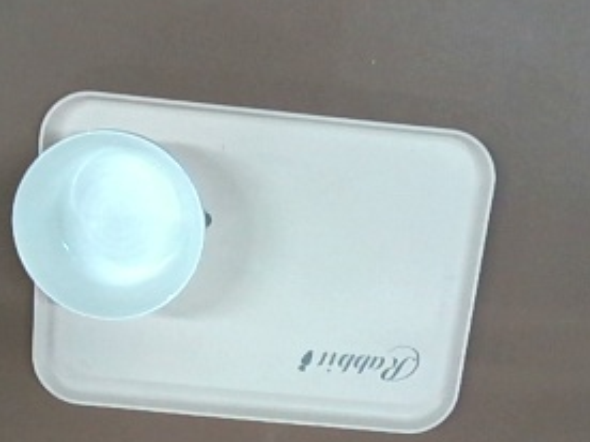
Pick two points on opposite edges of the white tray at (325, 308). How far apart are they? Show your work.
Physical size ≈ 21.9 cm
Opposite edges: (240, 416), (272, 113)
Size in pixels = √((272 − 240)² + (416 − 113)²) = 305 px
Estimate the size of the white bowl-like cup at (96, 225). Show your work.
Physical size ≈ 11.8 cm
Opposite edges: (13, 225), (204, 225)
Size in pixels = 204 − 13 = 191 px
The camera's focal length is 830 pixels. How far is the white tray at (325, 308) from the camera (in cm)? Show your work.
Distance from the camera = focal length × physical size ÷ size in pixels = 830 × 21.9 ÷ 305 = 59.6 cm
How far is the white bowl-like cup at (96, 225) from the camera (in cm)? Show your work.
Distance from the camera = focal length × physical size ÷ size in pixels = 830 × 11.8 ÷ 191 = 51.3 cm
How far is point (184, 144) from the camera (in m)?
0.558
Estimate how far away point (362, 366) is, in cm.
60.1
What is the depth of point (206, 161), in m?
0.561
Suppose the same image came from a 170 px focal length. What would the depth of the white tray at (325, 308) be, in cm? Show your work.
Distance from the camera = focal length × physical size ÷ size in pixels = 170 × 21.9 ÷ 305 = 12.2 cm
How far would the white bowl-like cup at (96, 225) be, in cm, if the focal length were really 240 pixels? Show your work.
Distance from the camera = focal length × physical size ÷ size in pixels = 240 × 11.8 ÷ 191 = 14.8 cm
